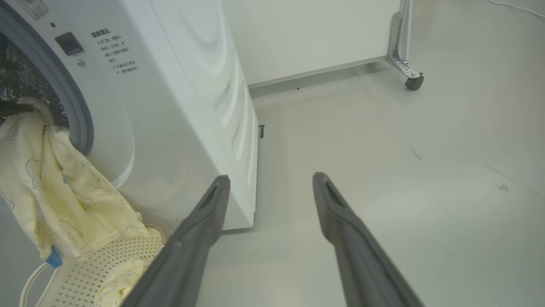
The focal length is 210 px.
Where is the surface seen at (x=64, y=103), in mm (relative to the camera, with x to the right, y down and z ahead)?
(-290, -69, 281)

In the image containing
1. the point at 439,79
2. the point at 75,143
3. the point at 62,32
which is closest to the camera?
the point at 62,32

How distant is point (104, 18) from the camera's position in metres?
0.199

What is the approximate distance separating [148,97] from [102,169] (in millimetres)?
229

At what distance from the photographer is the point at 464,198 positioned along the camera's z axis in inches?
18.89

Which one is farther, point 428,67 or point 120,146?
point 428,67

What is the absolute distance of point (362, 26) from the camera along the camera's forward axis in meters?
0.790

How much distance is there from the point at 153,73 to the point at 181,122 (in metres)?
0.072

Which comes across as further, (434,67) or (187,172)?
(434,67)

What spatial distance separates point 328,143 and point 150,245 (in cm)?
57.5

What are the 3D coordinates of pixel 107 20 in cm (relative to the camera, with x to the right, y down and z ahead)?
(-16.5, -13.3, 20.1)

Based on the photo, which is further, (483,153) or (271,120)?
(271,120)

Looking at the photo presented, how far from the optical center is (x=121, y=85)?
0.248 m

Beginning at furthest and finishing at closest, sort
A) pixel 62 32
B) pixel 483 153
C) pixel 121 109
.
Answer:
pixel 483 153 > pixel 121 109 > pixel 62 32

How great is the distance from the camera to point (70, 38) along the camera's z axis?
22.5cm

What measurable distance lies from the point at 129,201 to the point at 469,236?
0.710 m

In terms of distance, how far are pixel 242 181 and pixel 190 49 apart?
0.930ft

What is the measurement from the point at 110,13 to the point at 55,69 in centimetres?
12.7

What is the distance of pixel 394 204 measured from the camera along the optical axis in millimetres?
509

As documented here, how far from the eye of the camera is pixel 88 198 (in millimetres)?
401

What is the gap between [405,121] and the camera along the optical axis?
69.6 centimetres

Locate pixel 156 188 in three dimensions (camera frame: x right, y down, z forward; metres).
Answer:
(-0.218, 0.068, 0.392)

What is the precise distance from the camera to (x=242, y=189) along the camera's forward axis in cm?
47.5
